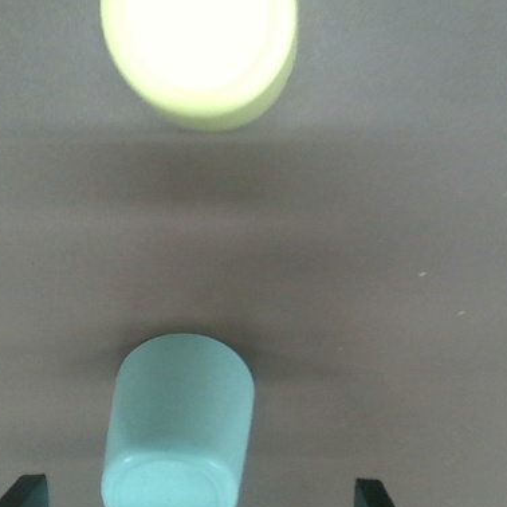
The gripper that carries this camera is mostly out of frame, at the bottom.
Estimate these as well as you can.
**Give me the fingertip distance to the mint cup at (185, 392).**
Approx. 7.4 centimeters.

